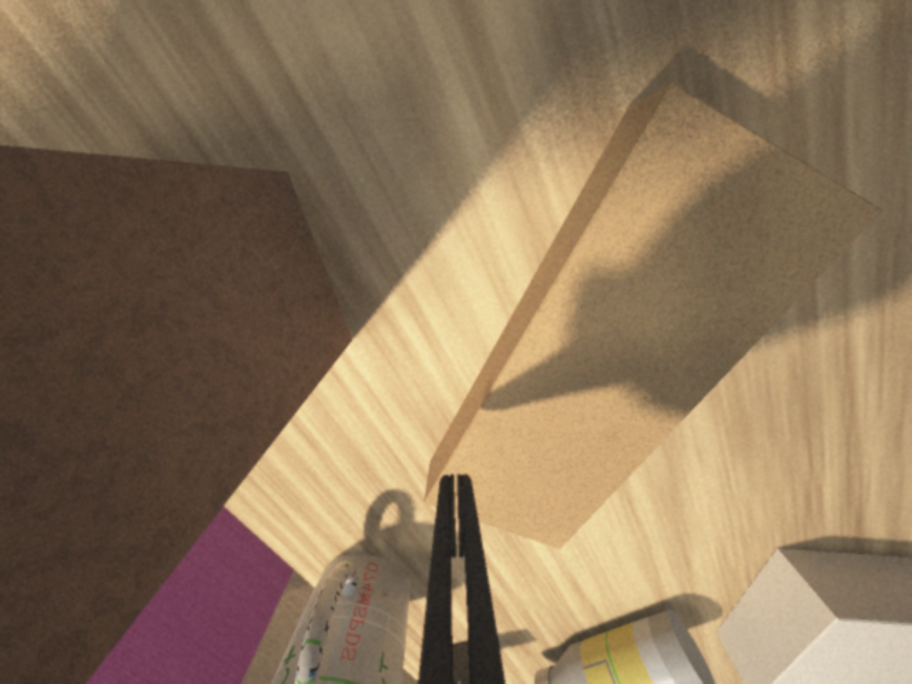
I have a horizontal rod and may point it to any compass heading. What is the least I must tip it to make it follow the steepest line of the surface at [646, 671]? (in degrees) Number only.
62
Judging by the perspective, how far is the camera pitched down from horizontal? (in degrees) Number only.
65
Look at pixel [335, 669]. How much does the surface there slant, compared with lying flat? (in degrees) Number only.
88
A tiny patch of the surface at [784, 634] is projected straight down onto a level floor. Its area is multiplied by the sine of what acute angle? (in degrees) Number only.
0
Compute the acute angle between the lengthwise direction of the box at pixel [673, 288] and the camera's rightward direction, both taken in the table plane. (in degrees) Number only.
66
